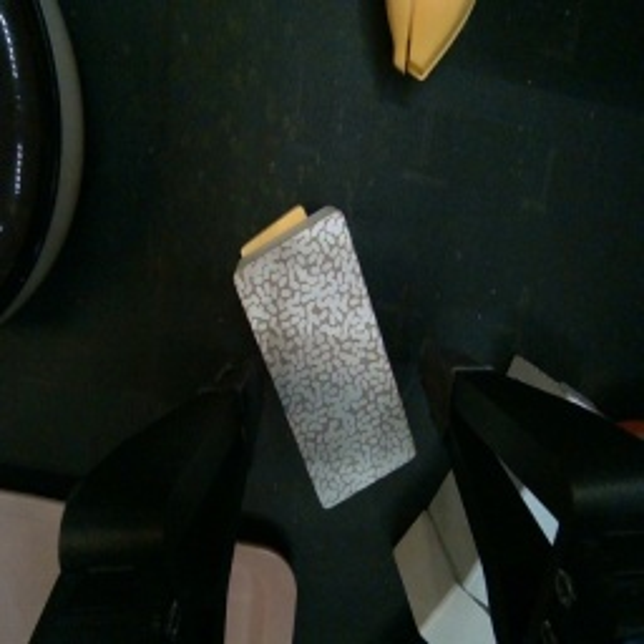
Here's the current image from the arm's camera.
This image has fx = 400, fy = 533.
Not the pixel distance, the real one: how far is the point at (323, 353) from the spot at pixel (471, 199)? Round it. 8 cm
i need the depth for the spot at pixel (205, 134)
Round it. 15 cm
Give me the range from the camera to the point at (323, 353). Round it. 13 cm
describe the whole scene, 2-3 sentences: A camera looks down past two black gripper fingers at a dark surface, with a grey and white patterned block in the middle and a bit of yellow showing at its top end. A yellow item pokes in at the top, and a glossy dark rounded object with a lighter rim is at the left edge. Pale pink flat shapes sit at the lower left, and white and grey angular pieces are at the lower right behind the finger.
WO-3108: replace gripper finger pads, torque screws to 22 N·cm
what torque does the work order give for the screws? 22 N·cm
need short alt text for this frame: Wrist camera view of a speckled rectangular block between black gripper fingers on a dark surface.
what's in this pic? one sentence A rectangular block with a mottled grey and white pattern lies on a dark surface between two black gripper fingers, with parts of other objects around the edges.
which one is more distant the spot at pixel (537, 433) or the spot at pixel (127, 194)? the spot at pixel (127, 194)
